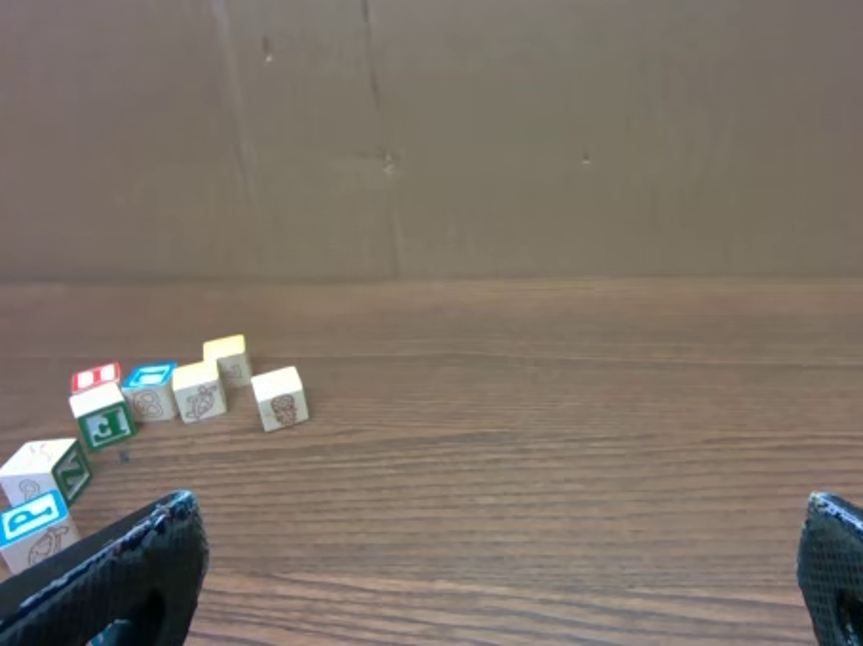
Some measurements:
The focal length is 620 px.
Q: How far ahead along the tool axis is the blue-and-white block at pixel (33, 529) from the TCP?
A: Approximately 161 millimetres
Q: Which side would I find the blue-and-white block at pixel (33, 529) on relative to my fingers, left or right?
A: Left
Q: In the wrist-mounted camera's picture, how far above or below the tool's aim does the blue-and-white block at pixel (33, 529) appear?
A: 164 millimetres down
